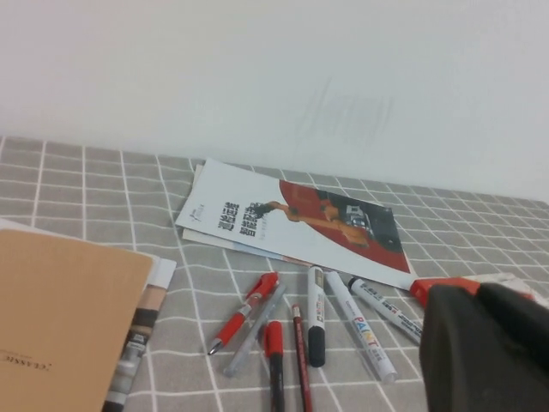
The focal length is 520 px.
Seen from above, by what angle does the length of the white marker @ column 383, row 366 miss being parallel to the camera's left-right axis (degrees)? 74
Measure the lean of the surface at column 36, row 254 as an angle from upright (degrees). 88
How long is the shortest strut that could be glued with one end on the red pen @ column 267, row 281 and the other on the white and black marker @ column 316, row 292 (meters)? 0.030
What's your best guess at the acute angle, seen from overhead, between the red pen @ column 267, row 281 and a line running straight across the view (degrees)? 67
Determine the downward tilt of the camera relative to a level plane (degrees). 26
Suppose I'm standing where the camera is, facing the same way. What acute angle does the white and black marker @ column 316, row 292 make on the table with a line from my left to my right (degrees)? 87
